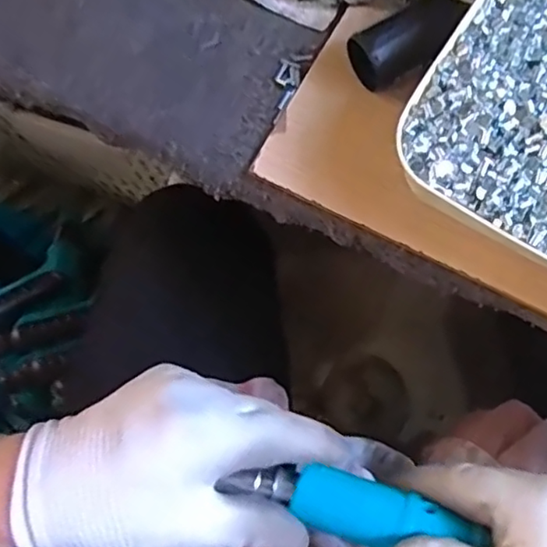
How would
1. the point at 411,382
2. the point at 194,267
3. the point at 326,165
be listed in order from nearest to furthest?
1. the point at 326,165
2. the point at 194,267
3. the point at 411,382

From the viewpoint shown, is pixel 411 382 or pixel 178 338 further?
pixel 411 382

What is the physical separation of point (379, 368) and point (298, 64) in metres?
0.578

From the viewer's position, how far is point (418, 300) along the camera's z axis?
87.6 centimetres

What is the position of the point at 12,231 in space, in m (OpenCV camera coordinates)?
(-0.346, -0.054, 0.892)

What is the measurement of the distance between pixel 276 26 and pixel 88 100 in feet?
0.406

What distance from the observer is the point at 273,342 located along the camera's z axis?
674mm

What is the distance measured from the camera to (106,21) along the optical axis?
1.321 ft

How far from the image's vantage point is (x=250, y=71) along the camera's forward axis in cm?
38.1

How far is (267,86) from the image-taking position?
0.375 m

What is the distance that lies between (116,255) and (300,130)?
0.325 meters

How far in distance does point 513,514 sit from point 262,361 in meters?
0.447

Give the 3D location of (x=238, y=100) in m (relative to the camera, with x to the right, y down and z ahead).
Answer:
(-0.018, -0.103, 0.375)

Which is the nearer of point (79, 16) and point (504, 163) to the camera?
point (504, 163)

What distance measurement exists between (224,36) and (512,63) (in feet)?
0.606

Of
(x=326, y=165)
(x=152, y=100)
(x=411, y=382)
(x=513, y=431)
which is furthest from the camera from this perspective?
(x=411, y=382)

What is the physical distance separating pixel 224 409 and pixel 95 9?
0.279 m

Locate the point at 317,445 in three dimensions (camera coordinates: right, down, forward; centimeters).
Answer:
(2.1, 8.0, 27.3)

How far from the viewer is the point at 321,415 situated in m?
0.859

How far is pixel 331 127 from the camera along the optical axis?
356 mm

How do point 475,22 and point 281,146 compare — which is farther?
point 281,146

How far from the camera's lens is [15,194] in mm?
1016

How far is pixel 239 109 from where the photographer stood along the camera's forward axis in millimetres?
373
